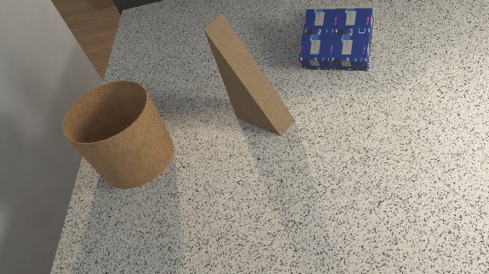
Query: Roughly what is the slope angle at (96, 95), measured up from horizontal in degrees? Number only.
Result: 89
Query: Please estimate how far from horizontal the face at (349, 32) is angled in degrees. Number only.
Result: 25
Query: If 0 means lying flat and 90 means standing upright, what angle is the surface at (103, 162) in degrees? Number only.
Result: 88
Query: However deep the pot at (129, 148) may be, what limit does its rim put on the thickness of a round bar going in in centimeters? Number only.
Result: 13.3
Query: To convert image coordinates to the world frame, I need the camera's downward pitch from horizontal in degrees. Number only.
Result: 46
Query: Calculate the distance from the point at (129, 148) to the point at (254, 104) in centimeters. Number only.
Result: 20.4
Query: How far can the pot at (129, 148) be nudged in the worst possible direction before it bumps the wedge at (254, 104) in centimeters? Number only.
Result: 11.7
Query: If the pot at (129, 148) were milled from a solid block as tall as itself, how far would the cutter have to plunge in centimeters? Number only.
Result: 11.4
